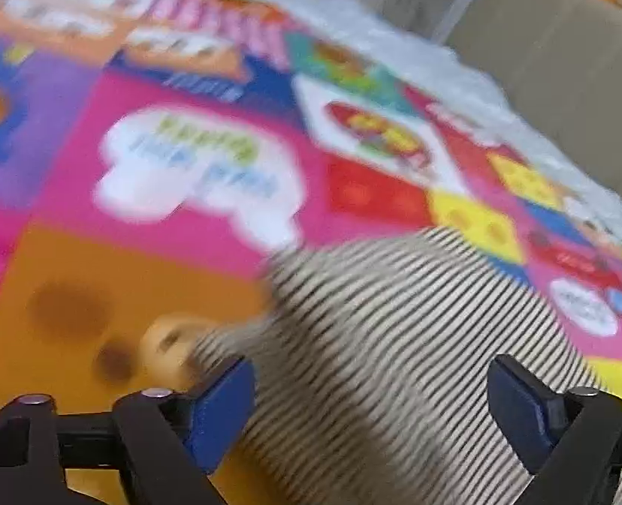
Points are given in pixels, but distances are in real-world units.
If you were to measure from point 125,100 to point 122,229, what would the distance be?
0.491 ft

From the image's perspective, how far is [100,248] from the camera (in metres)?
0.28

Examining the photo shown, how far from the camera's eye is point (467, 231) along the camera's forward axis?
1.515ft

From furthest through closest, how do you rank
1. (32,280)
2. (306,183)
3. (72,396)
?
(306,183)
(32,280)
(72,396)

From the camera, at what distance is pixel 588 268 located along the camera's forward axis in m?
0.55

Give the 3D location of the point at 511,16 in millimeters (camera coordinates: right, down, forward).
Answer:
(488, -588, 1246)

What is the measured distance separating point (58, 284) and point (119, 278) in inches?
1.29

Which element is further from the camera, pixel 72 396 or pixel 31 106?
pixel 31 106

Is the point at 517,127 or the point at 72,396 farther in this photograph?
the point at 517,127

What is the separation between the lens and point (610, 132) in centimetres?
95.9

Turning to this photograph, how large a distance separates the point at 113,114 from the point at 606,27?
104.6cm

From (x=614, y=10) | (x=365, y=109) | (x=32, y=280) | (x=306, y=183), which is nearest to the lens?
(x=32, y=280)

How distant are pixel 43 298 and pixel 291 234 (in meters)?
0.17

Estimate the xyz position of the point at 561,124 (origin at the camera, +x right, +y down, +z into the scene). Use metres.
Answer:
(0.517, -0.266, 1.065)

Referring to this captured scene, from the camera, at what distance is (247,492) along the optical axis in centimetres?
19.9

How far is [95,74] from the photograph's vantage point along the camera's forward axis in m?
0.41

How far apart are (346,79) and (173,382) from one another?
1.887 ft

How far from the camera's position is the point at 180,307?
0.27 m

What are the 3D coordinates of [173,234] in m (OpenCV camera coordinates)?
(-0.077, -0.010, 0.311)

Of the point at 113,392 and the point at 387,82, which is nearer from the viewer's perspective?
the point at 113,392

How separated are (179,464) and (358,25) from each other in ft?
3.67

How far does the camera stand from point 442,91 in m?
0.94

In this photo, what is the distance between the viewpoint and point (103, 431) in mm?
89
